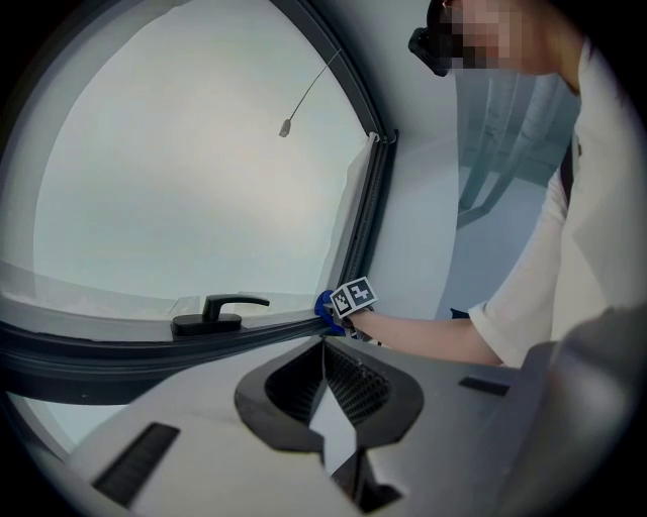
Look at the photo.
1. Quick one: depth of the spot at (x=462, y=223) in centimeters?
Relative to the camera, the spot at (x=462, y=223) sits at a depth of 113.6 centimetres.
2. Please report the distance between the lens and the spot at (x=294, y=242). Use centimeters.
The spot at (x=294, y=242) is at a depth of 36.7 centimetres.
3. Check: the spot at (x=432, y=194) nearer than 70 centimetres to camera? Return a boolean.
true
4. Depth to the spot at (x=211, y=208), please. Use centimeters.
From the lens, the spot at (x=211, y=208) is about 20.2 centimetres away.
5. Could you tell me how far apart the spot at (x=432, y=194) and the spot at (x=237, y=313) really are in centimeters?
The spot at (x=432, y=194) and the spot at (x=237, y=313) sit about 67.1 centimetres from each other.
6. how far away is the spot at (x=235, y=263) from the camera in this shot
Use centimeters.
The distance between the camera and the spot at (x=235, y=263) comes out to 25.6 centimetres.
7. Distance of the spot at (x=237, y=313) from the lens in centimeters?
Looking through the camera, the spot at (x=237, y=313) is about 27.8 centimetres away.
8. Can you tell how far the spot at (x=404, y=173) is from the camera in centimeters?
The depth of the spot at (x=404, y=173) is 50.3 centimetres.
